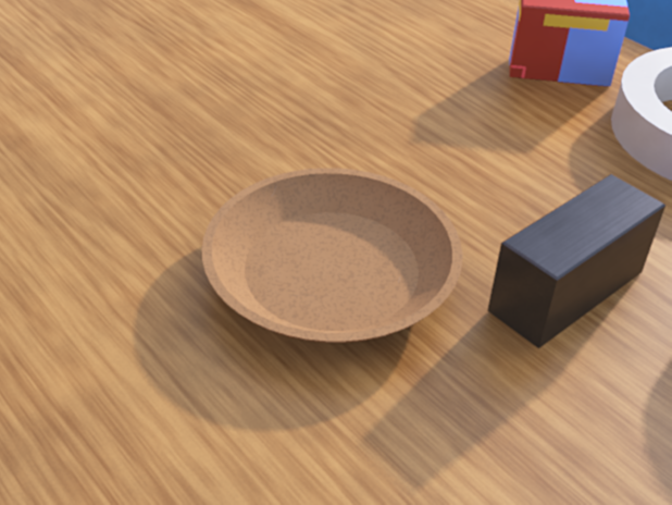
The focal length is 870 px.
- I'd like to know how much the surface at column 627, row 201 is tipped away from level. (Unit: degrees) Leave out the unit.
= 0
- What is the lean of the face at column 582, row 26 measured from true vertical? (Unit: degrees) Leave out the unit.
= 0
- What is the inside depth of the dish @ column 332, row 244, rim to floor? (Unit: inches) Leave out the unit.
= 0.5
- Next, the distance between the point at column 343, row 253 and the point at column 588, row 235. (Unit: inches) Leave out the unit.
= 4.1
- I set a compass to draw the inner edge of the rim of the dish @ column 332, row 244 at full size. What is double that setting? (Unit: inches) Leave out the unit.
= 4.0
